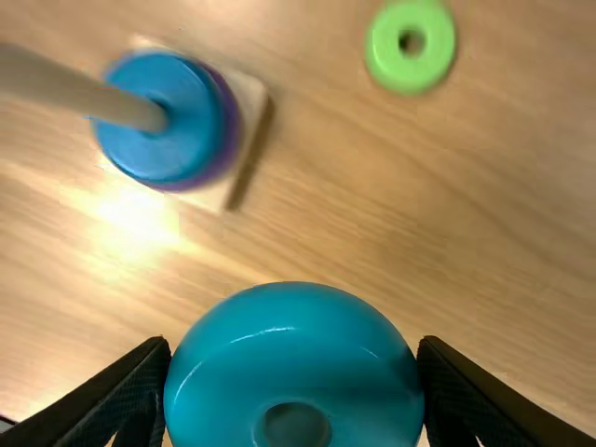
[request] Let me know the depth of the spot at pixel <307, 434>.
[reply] about 3.4 in
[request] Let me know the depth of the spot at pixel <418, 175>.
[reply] about 9.3 in
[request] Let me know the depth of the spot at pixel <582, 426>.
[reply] about 10.2 in
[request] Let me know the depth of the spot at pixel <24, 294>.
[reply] about 10.1 in
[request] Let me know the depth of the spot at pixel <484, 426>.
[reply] about 2.4 in
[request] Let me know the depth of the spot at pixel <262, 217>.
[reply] about 9.6 in
